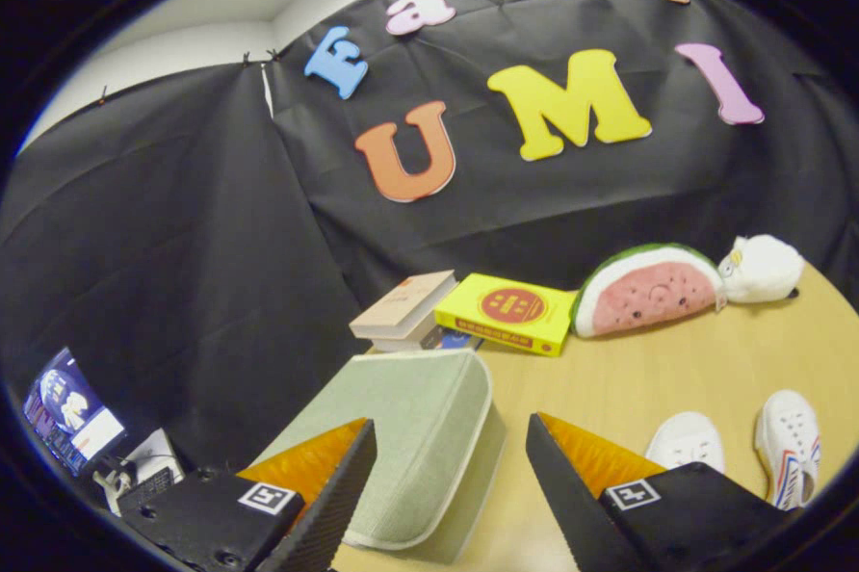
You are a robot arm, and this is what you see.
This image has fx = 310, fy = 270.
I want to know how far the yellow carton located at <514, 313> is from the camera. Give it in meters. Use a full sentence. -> The depth of the yellow carton located at <514, 313> is 0.573 m.
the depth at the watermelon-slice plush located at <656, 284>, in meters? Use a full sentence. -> The watermelon-slice plush located at <656, 284> appears at a camera distance of 0.453 m.
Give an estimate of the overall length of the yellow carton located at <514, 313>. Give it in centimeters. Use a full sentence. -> In real life, the yellow carton located at <514, 313> is about 25.3 cm long.
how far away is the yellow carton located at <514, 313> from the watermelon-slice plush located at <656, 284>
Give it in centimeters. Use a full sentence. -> The straight-line distance between the watermelon-slice plush located at <656, 284> and the yellow carton located at <514, 313> is 27.1 cm.
